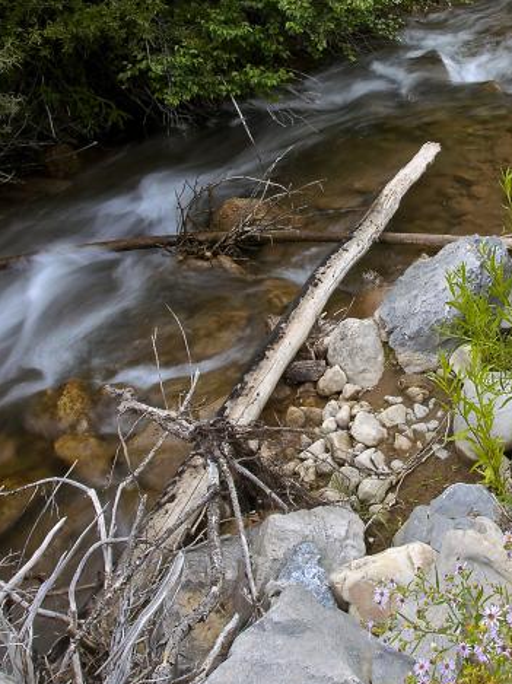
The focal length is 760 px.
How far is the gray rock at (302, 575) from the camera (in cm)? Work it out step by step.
Endpoints: (266, 592), (331, 592)
True size ≈ 23.4 cm
Apparent size = 331 - 266 = 65 px
Depth = focal length × true size / apparent size = 760 × 23.4 / 65 = 273.6 cm
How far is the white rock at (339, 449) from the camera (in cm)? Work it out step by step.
Endpoints: (336, 431), (346, 463)
True size ≈ 16.8 cm
Apparent size = √((346 - 336)² + (463 - 431)²) = 34 px
Depth = focal length × true size / apparent size = 760 × 16.8 / 34 = 375.5 cm
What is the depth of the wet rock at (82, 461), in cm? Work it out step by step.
Endpoints: (57, 438), (108, 486)
True size ≈ 38.3 cm
Apparent size = √((108 - 57)² + (486 - 438)²) = 70 px
Depth = focal length × true size / apparent size = 760 × 38.3 / 70 = 415.8 cm
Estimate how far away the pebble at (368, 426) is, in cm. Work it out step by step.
Endpoints: (355, 415), (378, 444)
True size ≈ 19.0 cm
Apparent size = √((378 - 355)² + (444 - 415)²) = 37 px
Depth = focal length × true size / apparent size = 760 × 19.0 / 37 = 390.3 cm
